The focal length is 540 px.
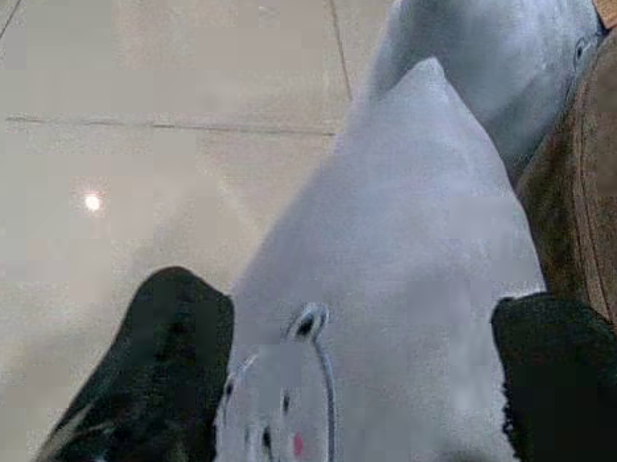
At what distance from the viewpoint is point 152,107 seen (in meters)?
0.83

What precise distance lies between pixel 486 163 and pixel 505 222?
44 millimetres

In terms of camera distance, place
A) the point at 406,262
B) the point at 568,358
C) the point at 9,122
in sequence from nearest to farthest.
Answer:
1. the point at 568,358
2. the point at 406,262
3. the point at 9,122

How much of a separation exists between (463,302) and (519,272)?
4.7 cm

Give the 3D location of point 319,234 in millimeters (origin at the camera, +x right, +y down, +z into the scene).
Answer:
(5, 2, 227)

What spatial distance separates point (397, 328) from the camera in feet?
0.52

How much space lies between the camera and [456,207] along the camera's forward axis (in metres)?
0.21

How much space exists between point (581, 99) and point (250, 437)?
25.4cm

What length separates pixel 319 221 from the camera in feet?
0.77

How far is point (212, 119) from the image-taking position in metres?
0.83

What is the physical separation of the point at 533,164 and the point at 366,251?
0.22 m

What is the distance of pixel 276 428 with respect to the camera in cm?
17.5

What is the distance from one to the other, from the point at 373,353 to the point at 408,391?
0.78 inches

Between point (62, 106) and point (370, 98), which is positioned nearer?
point (370, 98)

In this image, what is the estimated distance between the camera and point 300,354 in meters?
0.18

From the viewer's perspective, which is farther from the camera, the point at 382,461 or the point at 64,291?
the point at 64,291

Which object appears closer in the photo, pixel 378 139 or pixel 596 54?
pixel 378 139

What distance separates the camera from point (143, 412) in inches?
2.52

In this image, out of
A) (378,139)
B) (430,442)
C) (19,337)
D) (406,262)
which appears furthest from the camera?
(19,337)

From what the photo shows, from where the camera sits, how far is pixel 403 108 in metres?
0.27

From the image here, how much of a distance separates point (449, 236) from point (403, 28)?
0.20 metres

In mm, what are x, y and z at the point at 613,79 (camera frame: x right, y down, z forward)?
(164, -81, 286)

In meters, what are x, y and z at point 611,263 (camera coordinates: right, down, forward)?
(0.120, 0.013, 0.208)
